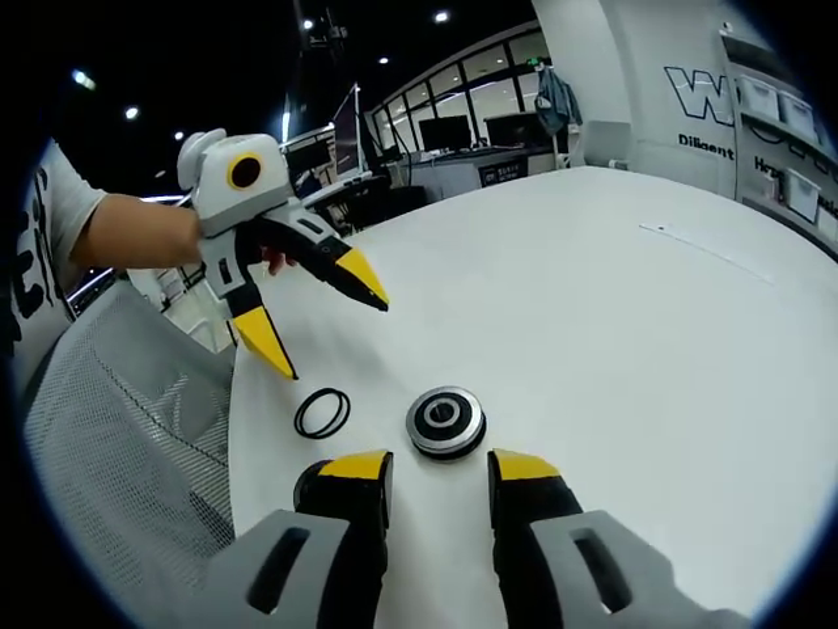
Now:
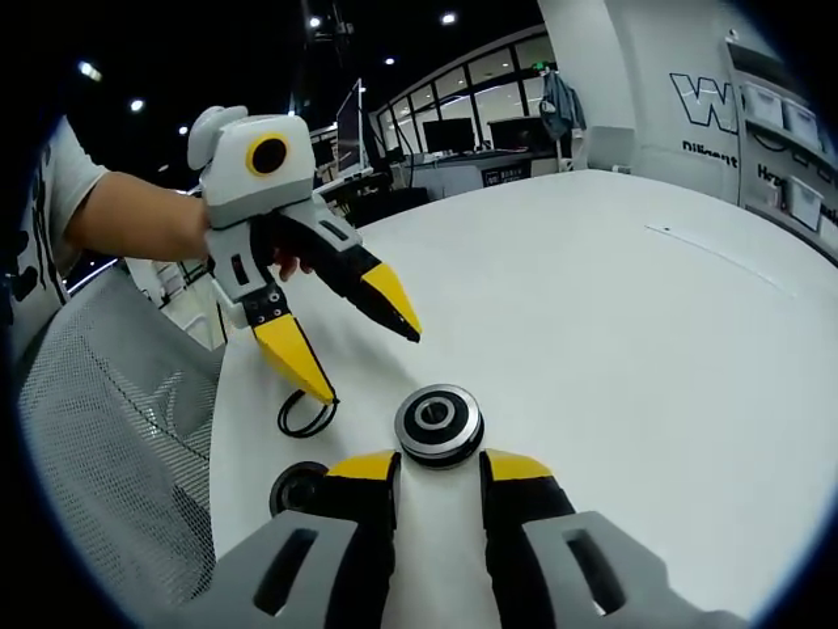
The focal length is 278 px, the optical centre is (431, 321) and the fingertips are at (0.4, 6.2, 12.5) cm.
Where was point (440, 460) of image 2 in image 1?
[447, 454]
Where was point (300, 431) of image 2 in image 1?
[317, 433]
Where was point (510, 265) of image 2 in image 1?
[507, 269]
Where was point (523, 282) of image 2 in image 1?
[520, 286]
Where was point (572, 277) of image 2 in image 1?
[568, 280]
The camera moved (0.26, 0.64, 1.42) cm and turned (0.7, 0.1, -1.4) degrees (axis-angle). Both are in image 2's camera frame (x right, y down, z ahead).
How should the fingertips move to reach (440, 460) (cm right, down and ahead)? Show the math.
In image 1: (447, 454)
Lens distortion: small
Corrected for the turn = (447, 454) rotated by (-0.7, -0.1, 1.4) degrees = (443, 459)
Shift in x = 443 - 440 = 3 px, too small to triangulate
Depth ~ 11.4 cm
Right of the camera ~ 0.4 cm
Down from the camera ~ 6.2 cm
Offset = (right, down, depth) - fingertips = (0.4, 6.2, 11.4) - (0.4, 6.2, 12.5) = (0.0, 0.0, -1.1) cm
Would closing now pinch that exact spot? yes
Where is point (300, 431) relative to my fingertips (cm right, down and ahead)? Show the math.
In image 1: (317, 433)
Lens distortion: too large to triangulate
Depth ~ 15.2 cm
Right of the camera ~ -8.3 cm
Down from the camera ~ 7.0 cm
Offset = (right, down, depth) - fingertips = (-8.3, 7.0, 15.2) - (0.4, 6.2, 12.5) = (-8.7, 0.8, 2.7) cm
Would closing now pinch that exact spot? no
